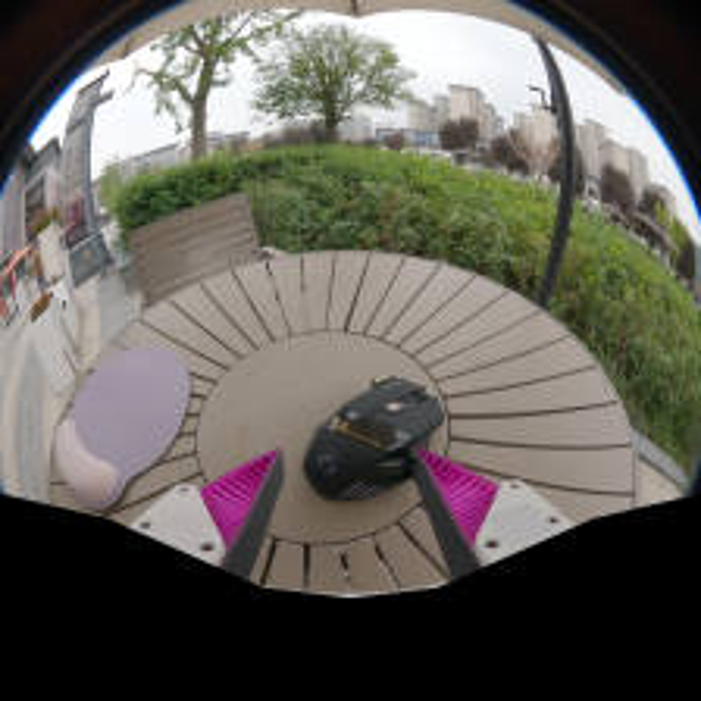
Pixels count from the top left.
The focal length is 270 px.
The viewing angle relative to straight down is 48°.
